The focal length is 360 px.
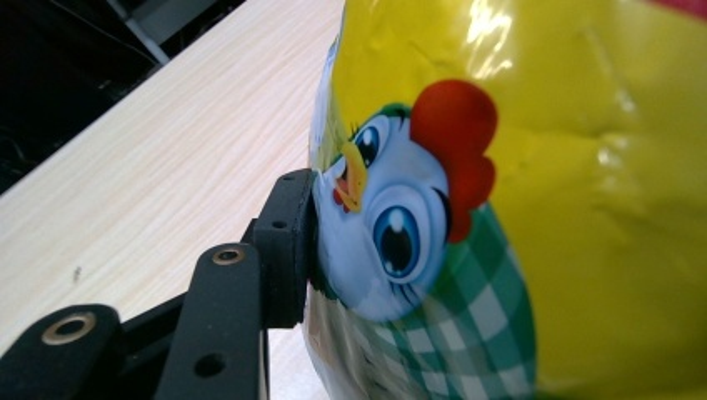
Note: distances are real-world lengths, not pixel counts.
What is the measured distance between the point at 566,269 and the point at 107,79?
2135mm

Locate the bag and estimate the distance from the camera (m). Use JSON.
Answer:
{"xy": [501, 200], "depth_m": 0.051}

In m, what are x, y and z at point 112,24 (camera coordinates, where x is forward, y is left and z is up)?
(1.507, 1.010, 0.740)

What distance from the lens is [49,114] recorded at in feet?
4.928

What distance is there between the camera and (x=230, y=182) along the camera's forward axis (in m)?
0.293

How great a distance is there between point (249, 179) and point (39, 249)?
0.223m

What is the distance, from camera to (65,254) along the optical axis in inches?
12.44

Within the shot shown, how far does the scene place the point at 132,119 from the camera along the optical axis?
41.1cm

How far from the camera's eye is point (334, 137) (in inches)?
3.14

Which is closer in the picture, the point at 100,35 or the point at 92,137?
the point at 92,137

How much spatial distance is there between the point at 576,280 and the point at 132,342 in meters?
0.076

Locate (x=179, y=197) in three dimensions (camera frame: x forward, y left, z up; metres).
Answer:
(0.305, 0.147, 0.002)

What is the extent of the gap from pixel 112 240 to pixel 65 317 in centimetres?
28.5

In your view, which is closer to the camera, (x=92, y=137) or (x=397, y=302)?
(x=397, y=302)

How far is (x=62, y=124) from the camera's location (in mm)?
1542

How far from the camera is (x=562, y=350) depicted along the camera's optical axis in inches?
1.93

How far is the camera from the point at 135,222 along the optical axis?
30.7 centimetres

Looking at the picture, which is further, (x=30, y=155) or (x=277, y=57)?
(x=30, y=155)
